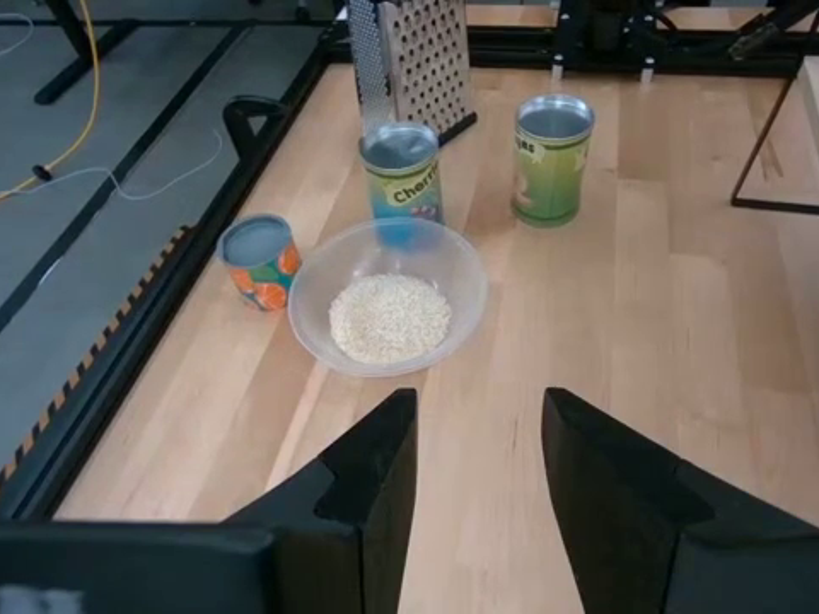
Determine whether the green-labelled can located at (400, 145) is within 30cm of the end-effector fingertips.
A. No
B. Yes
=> A
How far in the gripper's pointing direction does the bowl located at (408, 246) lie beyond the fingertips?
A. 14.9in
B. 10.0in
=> A
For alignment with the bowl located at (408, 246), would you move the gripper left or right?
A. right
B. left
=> B
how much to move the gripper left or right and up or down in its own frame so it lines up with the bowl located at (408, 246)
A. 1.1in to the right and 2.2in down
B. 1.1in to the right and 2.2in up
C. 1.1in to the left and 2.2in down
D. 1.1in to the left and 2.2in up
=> C
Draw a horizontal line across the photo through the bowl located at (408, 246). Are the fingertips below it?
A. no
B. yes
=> B
